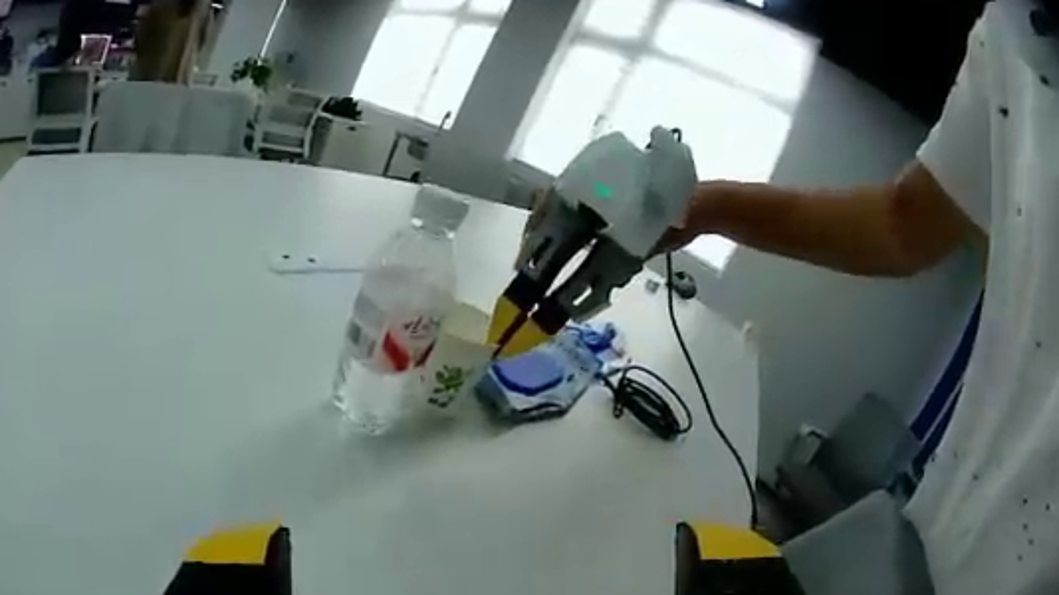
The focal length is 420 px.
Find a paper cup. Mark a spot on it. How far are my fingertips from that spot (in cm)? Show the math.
Where the fingertips would meet: at (475, 508), depth: about 12.4 cm
Paper cup: at (461, 356), depth: about 31.0 cm
Ahead = object depth - fingertip depth = 31.0 - 12.4 = 18.6 cm
Right of the fingertips: about -1.4 cm
Down from the fingertips: about -4.4 cm
Total distance = sqrt(ahead^2 + right^2 + down^2) = sqrt(18.6^2 + (-1.4)^2 + (-4.4)^2) = 19.2 cm
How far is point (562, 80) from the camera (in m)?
2.61
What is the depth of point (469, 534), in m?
0.25
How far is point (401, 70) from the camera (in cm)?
351.6
